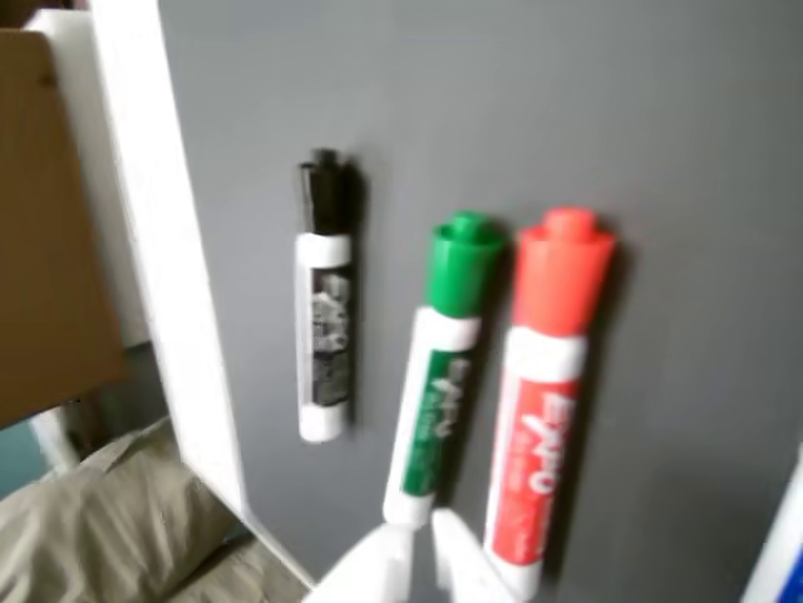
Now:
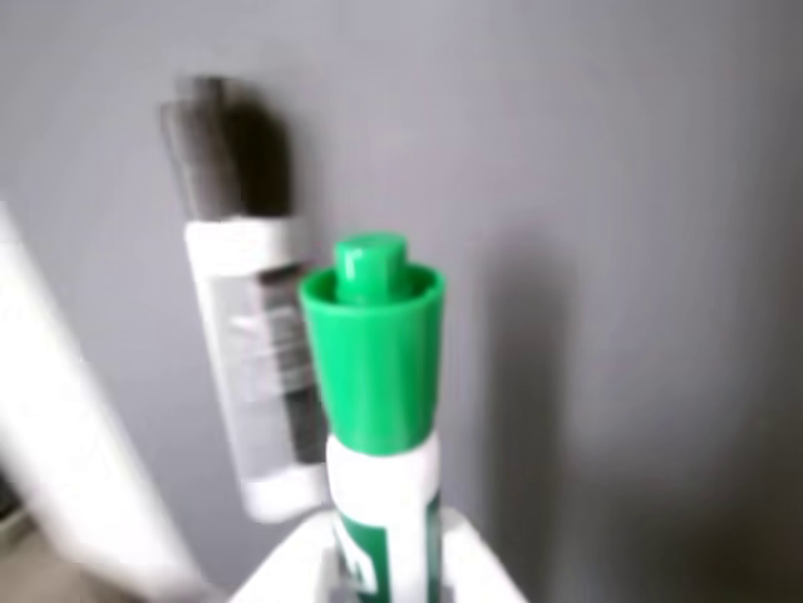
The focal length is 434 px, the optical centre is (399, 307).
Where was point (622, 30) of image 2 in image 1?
[484, 156]
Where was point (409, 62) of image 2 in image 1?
[380, 156]
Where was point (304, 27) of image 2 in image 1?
[327, 126]
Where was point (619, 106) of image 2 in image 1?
[486, 200]
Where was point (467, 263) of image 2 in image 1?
[414, 286]
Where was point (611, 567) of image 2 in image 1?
hidden
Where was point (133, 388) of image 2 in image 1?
[221, 347]
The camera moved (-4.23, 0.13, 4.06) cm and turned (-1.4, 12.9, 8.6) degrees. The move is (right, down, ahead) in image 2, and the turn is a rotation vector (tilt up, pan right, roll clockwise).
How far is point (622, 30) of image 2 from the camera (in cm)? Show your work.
Same point in image 1: (484, 156)
Lens distortion: small
Corrected for the turn = (484, 156) rotated by (1.4, -12.9, -8.6) degrees = (362, 142)
Parallax in x = 362 - 622 = -260 px
Pixels from centre = 362 - 399 = -37 px
Depth = (focal length * move right - pixels from centre * move ahead) / parallax = (434 * (-4.23) - (-37) * 4.06) / (-260) = (-1835.82 - (-150.22)) / (-260) = -1685.6 / (-260) = 6.5 cm
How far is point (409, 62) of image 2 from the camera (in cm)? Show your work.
Same point in image 1: (380, 156)
Lens distortion: small
Corrected for the turn = (380, 156) rotated by (1.4, -12.9, -8.6) degrees = (254, 150)
Parallax in x = 254 - 409 = -155 px
Pixels from centre = 254 - 399 = -145 px
Depth = (focal length * move right - pixels from centre * move ahead) / parallax = (434 * (-4.23) - (-145) * 4.06) / (-155) = (-1835.82 - (-588.7)) / (-155) = -1247.12 / (-155) = 8.0 cm
